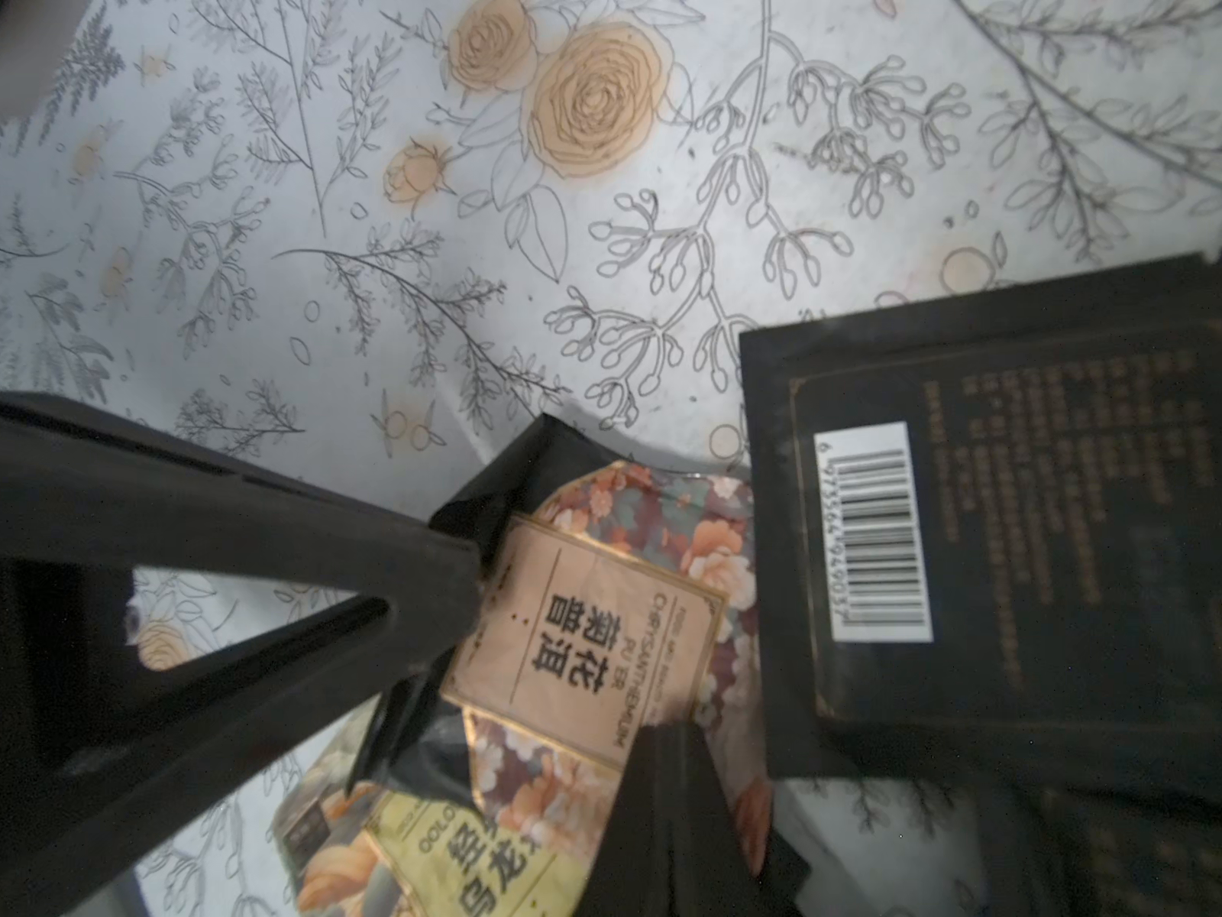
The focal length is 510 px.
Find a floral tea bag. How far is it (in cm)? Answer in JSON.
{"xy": [615, 604], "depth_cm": 10.2}
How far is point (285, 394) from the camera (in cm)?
15.1
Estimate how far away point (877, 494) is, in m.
0.09
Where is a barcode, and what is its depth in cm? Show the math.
Position in the image: (875, 536)
Edges: (824, 543), (919, 531)
Size in the image = √((919 − 824)² + (543 − 531)²) = 96 px
Actual size ≈ 1.6 cm
Distance from the camera = focal length × actual size / size in the image = 510 × 1.6 / 96 = 8.5 cm
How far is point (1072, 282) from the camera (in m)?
0.09
